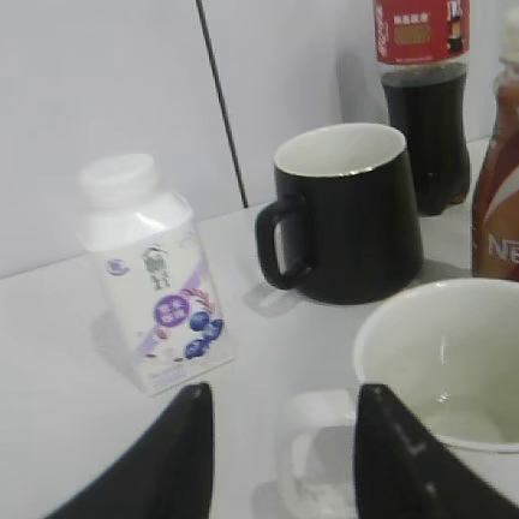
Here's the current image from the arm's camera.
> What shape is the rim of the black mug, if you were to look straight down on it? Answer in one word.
Circle
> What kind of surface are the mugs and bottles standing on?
They are standing on a plain white surface.
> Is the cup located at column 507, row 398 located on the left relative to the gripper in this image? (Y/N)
N
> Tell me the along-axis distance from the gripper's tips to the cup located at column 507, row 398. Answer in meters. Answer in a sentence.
In the pointing direction, the distance still to close between the jaws and the cup located at column 507, row 398 is 0.099m.
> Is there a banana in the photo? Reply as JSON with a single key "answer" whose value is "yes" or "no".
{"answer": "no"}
